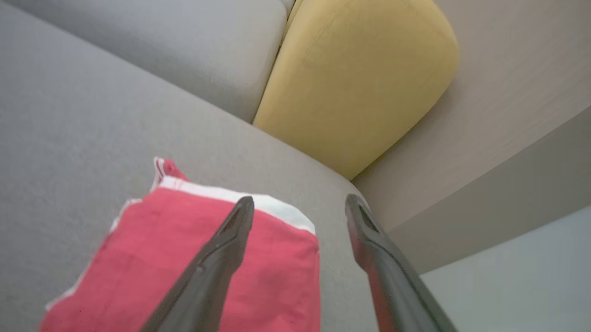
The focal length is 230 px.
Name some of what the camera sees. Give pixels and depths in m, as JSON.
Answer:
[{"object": "beige wall panel", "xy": [508, 115], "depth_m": 0.351}]

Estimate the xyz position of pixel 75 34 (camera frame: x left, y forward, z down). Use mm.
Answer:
(432, 418, -295)

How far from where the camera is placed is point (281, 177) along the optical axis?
1.258 ft

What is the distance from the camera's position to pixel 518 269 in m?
0.457

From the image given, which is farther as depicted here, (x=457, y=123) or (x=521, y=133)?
(x=457, y=123)

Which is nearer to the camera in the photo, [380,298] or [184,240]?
[380,298]

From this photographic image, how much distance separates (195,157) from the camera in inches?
11.92

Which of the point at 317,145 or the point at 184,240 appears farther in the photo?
the point at 317,145

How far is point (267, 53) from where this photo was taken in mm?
787

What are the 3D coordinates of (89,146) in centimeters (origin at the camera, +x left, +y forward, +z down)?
(21.7, 23.2, -4.0)

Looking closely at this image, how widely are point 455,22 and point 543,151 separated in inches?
16.31

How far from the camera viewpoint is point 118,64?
34.1cm

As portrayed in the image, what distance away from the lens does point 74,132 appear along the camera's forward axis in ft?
0.761

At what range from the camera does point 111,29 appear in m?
0.435

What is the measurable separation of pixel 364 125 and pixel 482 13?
0.358 meters

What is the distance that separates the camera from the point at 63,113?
23.9 centimetres

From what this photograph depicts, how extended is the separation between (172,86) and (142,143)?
0.158 meters
